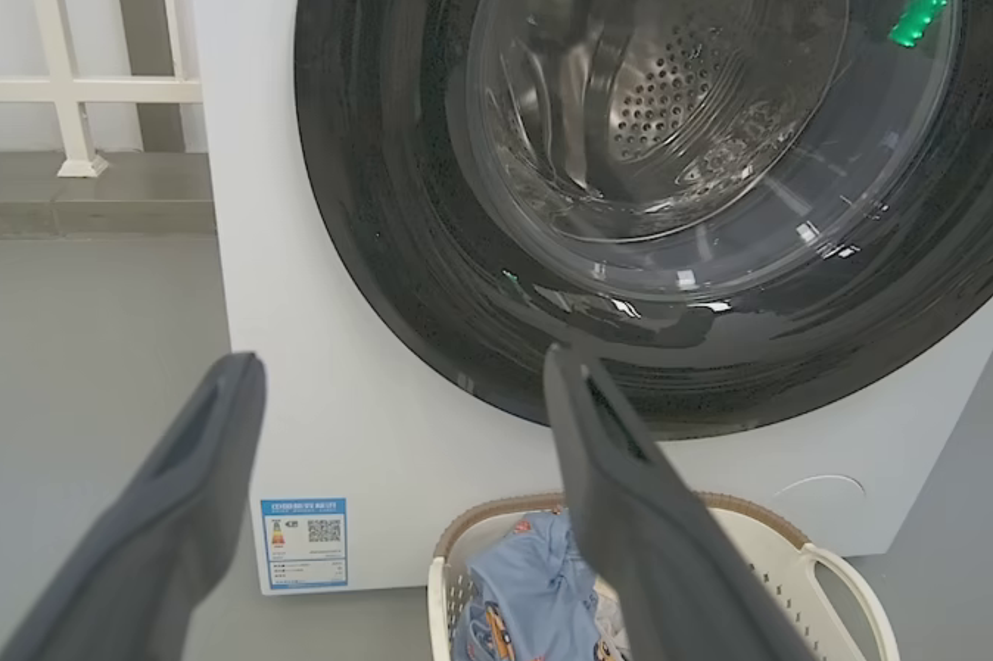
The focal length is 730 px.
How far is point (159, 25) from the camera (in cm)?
111.1
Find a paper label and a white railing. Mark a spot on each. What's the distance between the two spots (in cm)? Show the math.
Paper label: pixel (305, 521), depth ≈ 55.5 cm
White railing: pixel (56, 87), depth ≈ 110.7 cm
Difference across the image ≈ 65.0 cm
Depth difference = 110.7 - 55.5 = 55.2 cm
Distance = √(difference across the image² + depth difference²) = √(65.0² + 55.2²) = 85.3 cm
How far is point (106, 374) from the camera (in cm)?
85.4
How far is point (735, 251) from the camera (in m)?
0.511
